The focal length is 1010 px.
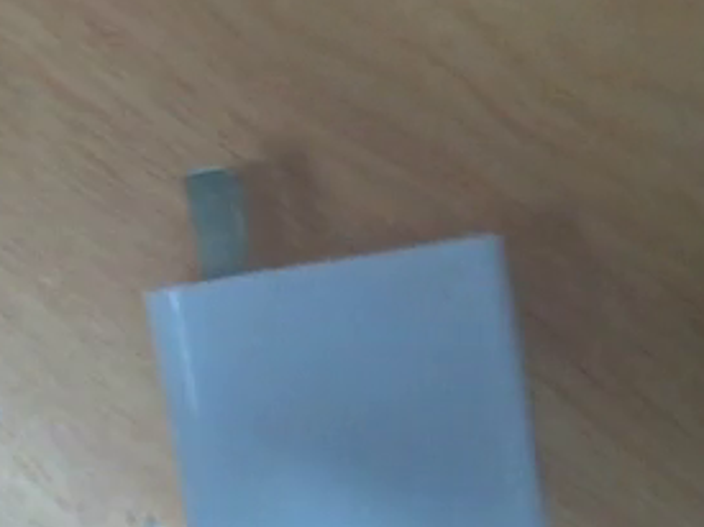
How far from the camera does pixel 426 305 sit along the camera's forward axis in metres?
0.13

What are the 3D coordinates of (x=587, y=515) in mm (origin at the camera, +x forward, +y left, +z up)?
(161, -38, -41)

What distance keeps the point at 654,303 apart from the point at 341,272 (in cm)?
5.6

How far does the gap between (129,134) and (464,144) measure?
53mm

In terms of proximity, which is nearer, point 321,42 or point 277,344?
point 277,344

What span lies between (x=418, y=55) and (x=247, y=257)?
1.64 inches

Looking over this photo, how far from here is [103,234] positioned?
161 mm

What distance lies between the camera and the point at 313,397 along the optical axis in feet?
0.44

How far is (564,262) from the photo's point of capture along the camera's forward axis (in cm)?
16.0

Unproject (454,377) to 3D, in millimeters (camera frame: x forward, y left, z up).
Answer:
(133, -13, -15)

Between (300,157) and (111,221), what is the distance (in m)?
0.03

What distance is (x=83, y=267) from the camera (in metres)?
0.16

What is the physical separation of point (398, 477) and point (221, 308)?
32mm

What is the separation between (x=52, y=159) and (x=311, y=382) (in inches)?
2.36

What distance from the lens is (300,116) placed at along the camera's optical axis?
0.525ft

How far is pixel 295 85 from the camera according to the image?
0.525 feet

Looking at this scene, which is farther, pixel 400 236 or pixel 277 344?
pixel 400 236

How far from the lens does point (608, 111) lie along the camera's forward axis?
0.16 metres

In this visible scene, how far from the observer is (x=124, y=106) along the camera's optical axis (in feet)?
0.53

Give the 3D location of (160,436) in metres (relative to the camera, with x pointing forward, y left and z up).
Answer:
(0.162, 0.031, -0.028)
